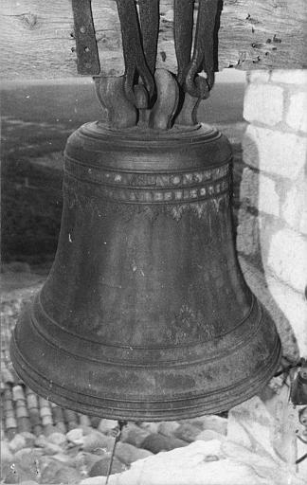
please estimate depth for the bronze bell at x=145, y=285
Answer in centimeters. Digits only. 203.7
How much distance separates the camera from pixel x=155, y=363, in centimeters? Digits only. 199.6
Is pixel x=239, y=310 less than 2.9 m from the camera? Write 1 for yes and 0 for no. 1
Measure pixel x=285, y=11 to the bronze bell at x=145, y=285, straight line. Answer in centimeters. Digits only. 76.4
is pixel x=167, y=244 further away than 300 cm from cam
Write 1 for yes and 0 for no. 0
